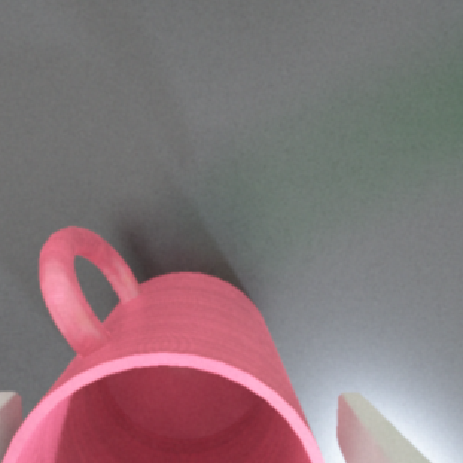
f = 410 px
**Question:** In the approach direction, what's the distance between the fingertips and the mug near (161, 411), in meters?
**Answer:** 0.075 meters in the pointing direction.

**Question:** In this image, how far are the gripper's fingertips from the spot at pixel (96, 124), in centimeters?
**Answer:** roughly 13.4 centimeters

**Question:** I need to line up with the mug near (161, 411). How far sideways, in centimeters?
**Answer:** Just about 1.6 centimeters left.

